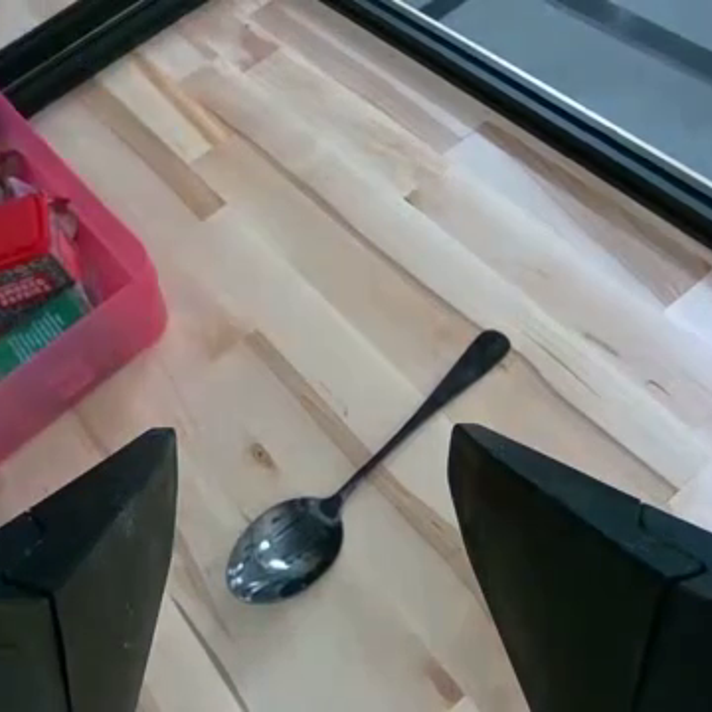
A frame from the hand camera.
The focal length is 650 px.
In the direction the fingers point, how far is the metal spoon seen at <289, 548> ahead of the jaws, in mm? approx. 175 mm
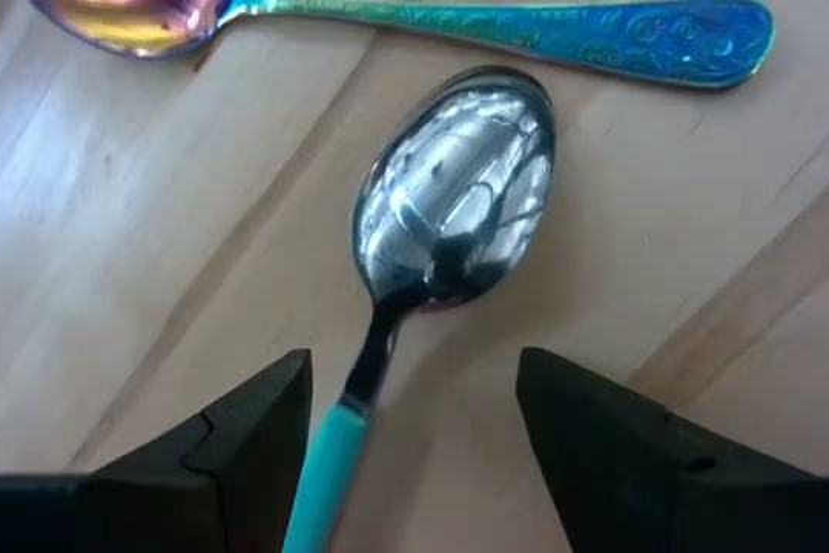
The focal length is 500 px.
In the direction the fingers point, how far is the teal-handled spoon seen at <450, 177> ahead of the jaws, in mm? approx. 9 mm
